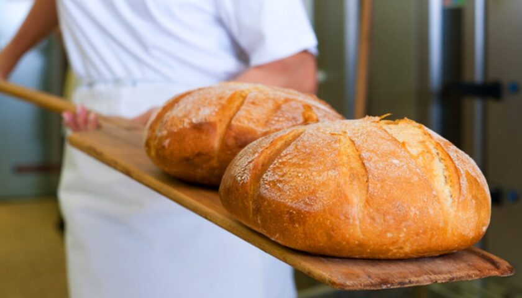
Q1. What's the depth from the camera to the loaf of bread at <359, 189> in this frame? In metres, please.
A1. about 0.995 metres

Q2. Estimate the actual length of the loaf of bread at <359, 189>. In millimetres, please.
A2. about 290 millimetres

